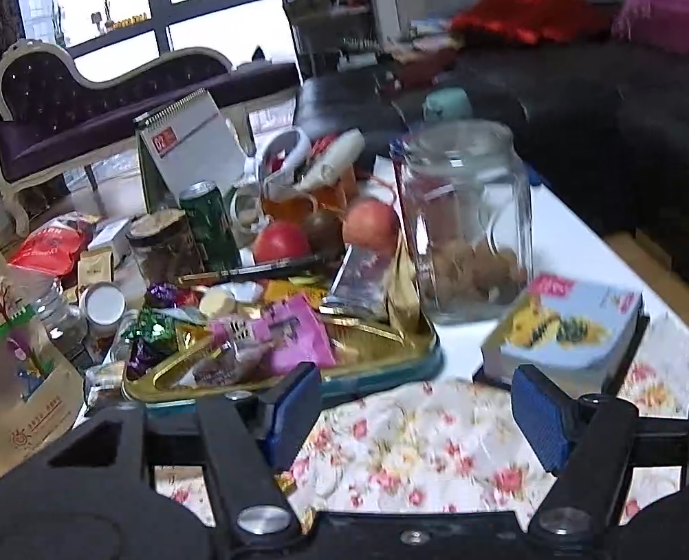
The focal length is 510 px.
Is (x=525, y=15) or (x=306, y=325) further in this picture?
(x=525, y=15)

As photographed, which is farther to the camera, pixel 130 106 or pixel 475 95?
pixel 130 106

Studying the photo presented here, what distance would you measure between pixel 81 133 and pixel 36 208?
566 mm

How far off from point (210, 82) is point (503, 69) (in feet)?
5.26

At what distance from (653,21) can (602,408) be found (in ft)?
5.43

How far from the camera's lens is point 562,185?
99.7 centimetres

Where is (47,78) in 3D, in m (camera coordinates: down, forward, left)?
(-0.996, 2.209, 1.590)

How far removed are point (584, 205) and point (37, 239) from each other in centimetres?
106.3

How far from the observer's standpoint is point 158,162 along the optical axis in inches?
24.58

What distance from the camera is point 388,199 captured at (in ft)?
2.71

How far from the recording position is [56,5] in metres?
2.29

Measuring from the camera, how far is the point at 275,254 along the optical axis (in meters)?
0.61

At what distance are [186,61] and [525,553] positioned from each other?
2718 mm

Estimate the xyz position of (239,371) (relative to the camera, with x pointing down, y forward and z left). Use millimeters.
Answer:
(73, 401, 85)

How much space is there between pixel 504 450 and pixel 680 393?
15.5 centimetres

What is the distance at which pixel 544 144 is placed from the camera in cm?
95.1

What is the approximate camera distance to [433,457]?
0.37 meters

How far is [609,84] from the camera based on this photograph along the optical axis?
3.064ft

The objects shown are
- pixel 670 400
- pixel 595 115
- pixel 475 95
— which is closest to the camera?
pixel 670 400

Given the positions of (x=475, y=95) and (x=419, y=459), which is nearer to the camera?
(x=419, y=459)

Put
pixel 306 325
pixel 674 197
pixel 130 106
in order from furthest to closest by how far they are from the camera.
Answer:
1. pixel 130 106
2. pixel 674 197
3. pixel 306 325

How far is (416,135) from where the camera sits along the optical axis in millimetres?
497

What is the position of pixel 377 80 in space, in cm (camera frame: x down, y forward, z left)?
(-58.4, 142.7, -8.6)
